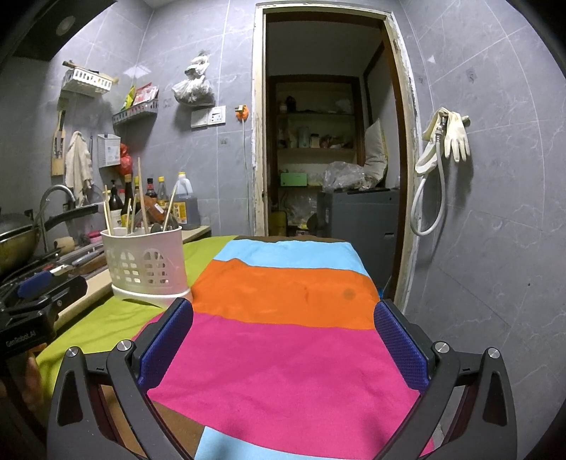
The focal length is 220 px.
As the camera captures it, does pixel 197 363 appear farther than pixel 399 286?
No

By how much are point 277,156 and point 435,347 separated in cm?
221.8

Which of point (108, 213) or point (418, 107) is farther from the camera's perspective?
point (418, 107)

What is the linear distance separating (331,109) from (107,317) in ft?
7.73

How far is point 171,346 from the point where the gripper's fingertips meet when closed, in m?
0.07

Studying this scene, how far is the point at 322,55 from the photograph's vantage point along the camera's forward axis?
149.9 cm

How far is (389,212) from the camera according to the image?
1.24 meters

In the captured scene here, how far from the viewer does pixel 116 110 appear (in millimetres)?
762

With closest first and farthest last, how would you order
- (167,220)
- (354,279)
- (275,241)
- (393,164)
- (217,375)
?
(217,375) → (167,220) → (354,279) → (275,241) → (393,164)

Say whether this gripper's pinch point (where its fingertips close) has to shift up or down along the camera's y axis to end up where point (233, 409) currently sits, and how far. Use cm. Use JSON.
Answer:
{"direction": "down", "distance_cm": 11.7}

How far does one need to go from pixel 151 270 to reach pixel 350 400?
32.5 cm

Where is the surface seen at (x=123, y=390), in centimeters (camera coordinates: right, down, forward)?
(-4.6, 4.5, 3.9)

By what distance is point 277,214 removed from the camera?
1.92 metres

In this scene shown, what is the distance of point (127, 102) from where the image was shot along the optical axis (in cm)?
73.6

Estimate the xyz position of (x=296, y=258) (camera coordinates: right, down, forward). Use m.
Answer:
(0.038, 0.052, 0.507)

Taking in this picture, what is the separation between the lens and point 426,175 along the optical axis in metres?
0.71

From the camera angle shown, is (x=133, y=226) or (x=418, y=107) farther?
(x=418, y=107)

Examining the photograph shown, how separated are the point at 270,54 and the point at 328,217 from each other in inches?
68.92

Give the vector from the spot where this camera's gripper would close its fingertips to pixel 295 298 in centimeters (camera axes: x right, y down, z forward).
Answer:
(2.3, 6.7, 22.6)

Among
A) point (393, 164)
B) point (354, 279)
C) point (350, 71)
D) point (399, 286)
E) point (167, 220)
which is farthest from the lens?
point (350, 71)

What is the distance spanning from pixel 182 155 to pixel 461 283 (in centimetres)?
132.4

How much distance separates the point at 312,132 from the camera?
2022 mm

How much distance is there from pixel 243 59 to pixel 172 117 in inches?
17.46

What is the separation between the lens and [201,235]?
2.988ft

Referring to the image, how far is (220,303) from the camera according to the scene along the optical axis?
0.34 m

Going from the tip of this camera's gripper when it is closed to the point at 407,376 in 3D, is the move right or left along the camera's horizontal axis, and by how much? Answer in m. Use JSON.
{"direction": "right", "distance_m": 0.050}

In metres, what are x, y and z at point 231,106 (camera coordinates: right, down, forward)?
(-0.220, -0.576, 0.824)
